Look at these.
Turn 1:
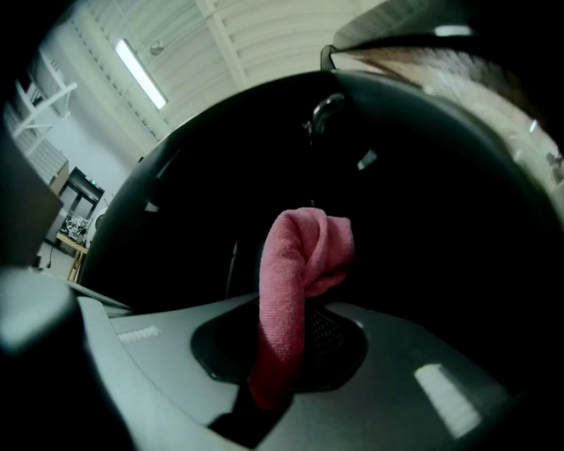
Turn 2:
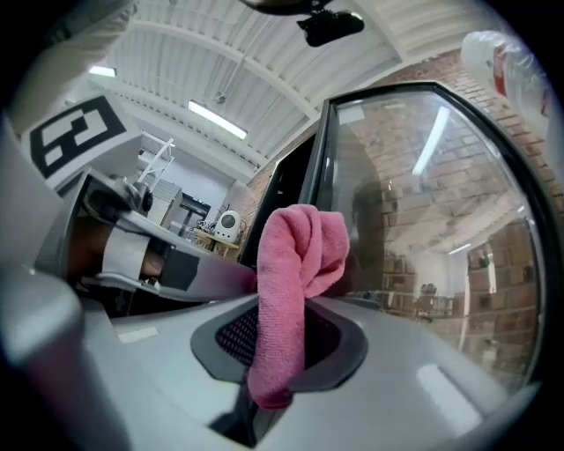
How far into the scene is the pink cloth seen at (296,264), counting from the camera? 0.089m
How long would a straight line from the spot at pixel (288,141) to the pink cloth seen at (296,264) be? 2.456m
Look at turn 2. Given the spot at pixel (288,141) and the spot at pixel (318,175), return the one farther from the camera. the spot at pixel (288,141)
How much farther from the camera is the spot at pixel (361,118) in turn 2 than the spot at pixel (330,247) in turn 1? 0.153m
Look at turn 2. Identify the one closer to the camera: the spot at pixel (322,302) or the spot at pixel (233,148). the spot at pixel (322,302)
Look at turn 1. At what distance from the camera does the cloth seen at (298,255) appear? 0.083m
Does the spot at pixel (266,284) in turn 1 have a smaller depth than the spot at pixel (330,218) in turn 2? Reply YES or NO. YES
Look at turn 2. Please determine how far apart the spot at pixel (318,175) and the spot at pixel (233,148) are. 3.314m
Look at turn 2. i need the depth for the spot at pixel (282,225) 0.097m
